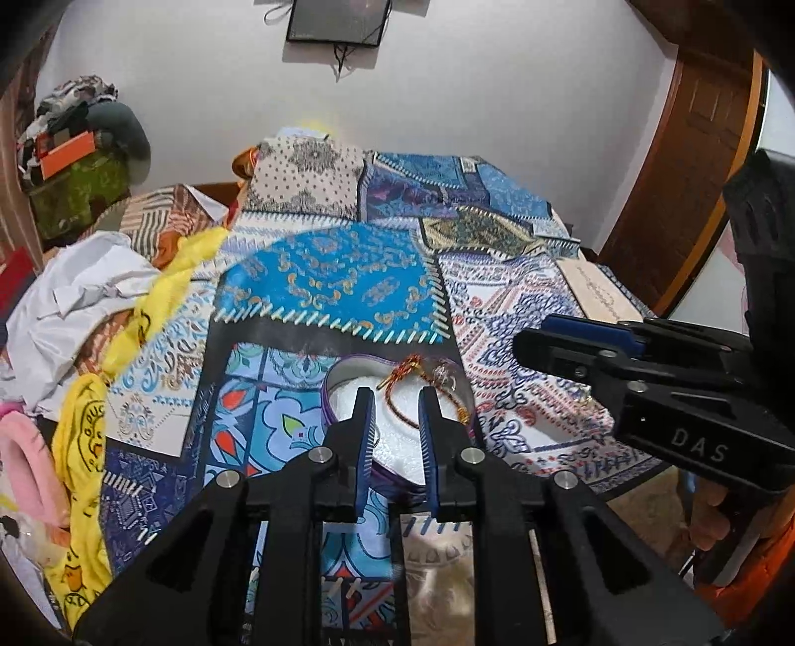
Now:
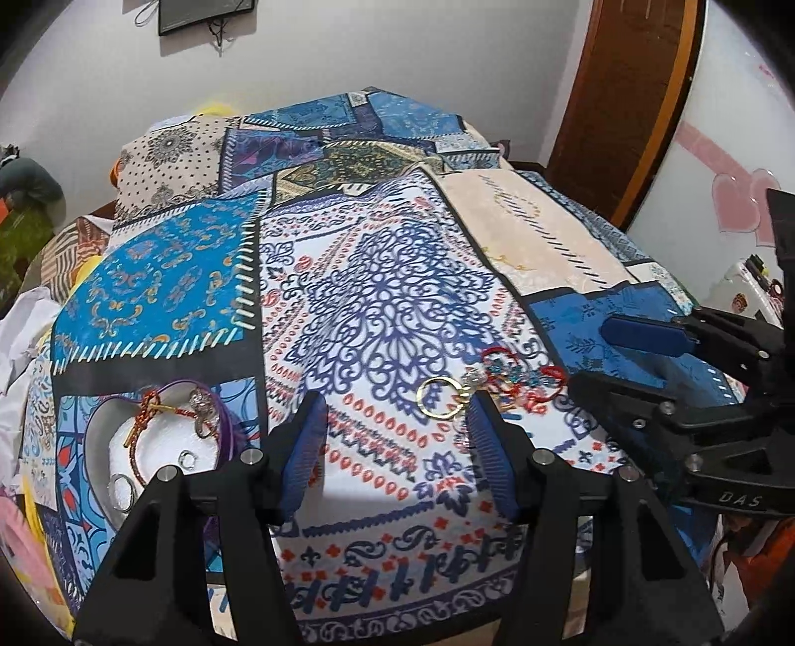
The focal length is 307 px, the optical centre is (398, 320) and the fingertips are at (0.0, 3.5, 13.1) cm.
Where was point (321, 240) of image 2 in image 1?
[485, 289]
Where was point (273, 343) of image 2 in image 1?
[466, 350]
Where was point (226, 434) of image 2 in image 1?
[468, 396]
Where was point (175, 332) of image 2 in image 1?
[377, 323]
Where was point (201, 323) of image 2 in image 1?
[406, 323]
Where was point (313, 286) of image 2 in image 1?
[488, 319]
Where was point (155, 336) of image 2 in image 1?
[360, 320]
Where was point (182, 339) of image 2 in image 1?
[386, 330]
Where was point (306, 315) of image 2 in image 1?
[488, 337]
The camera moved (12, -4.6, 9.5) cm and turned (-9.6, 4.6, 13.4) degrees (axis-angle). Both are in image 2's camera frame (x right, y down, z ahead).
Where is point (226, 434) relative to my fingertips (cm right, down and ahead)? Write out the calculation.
In image 1: (468, 396)
Lens distortion: too large to triangulate
Estimated depth ≈ 11.8 cm
Right of the camera ≈ -7.9 cm
Down from the camera ≈ 5.2 cm
Offset = (right, down, depth) − fingertips = (-7.9, 5.2, 11.8) − (0.0, 3.5, 13.1) = (-7.9, 1.7, -1.3) cm
Between the fingers? no
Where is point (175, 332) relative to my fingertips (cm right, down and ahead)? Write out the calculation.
In image 1: (377, 323)
Lens distortion: too large to triangulate
Estimated depth ≈ 17.9 cm
Right of the camera ≈ -16.3 cm
Down from the camera ≈ 0.9 cm
Offset = (right, down, depth) − fingertips = (-16.3, 0.9, 17.9) − (0.0, 3.5, 13.1) = (-16.3, -2.6, 4.8) cm
Between the fingers? no
